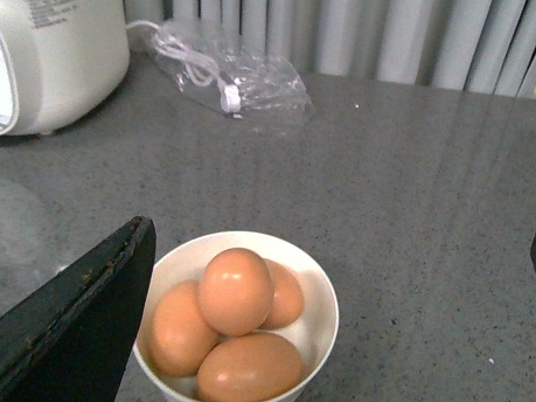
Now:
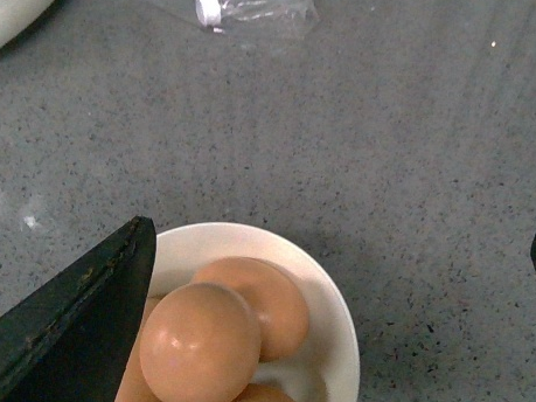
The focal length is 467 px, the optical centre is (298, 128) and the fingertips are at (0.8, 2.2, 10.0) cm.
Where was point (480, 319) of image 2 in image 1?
[430, 318]
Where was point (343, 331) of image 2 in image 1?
[329, 307]
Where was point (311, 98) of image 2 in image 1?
[307, 166]
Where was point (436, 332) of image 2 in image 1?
[397, 324]
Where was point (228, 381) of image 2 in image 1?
[253, 309]
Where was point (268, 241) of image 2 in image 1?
[276, 245]
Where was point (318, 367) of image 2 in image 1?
[309, 334]
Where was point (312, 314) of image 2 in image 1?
[306, 297]
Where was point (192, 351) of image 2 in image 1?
[234, 280]
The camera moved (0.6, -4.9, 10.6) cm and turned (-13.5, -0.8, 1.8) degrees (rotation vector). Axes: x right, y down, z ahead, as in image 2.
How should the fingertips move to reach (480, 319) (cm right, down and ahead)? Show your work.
Match in image 1: (430, 318)
Lens distortion: small
With the camera's turn undone = (430, 318) rotated by (13.5, 0.8, -1.8) degrees = (433, 195)
Parallax in y = 195 − 319 = -124 px
Pixels from centre = 195 − 128 = 67 px
Depth = (focal length × move down − pixels from centre × move ahead) ÷ parallax = (467 × (-4.9) − 67 × 10.6) ÷ (-124) = (-2288.3 − 710.2) ÷ (-124) = -2998.5 ÷ (-124) = 24.2 cm
Right of the camera = (x − centre x) × depth ÷ focal length = (480 − 298) × 24.2 ÷ 467 = 9.4 cm
Down from the camera = (y − centre y) × depth ÷ focal length = (319 − 128) × 24.2 ÷ 467 = 9.9 cm
Offset = (right, down, depth) − fingertips = (9.4, 9.9, 24.2) − (0.8, 2.2, 10.0) = (8.6, 7.7, 14.2) cm
Between the fingers? no
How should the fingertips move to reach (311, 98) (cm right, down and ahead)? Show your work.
Match in image 1: (307, 166)
Lens distortion: small
With the camera's turn undone = (307, 166) rotated by (13.5, 0.8, -1.8) degrees = (313, 55)
Parallax in y = 55 − 98 = -43 px
Pixels from centre = 55 − 128 = -73 px
Depth = (focal length × move down − pixels from centre × move ahead) ÷ parallax = (467 × (-4.9) − (-73) × 10.6) ÷ (-43) = (-2288.3 − (-773.8)) ÷ (-43) = -1514.5 ÷ (-43) = 35.2 cm
Right of the camera = (x − centre x) × depth ÷ focal length = (311 − 298) × 35.2 ÷ 467 = 1.0 cm
Down from the camera = (y − centre y) × depth ÷ focal length = (98 − 128) × 35.2 ÷ 467 = -2.3 cm
Offset = (right, down, depth) − fingertips = (1.0, -2.3, 35.2) − (0.8, 2.2, 10.0) = (0.2, -4.5, 25.2) cm
Between the fingers? no
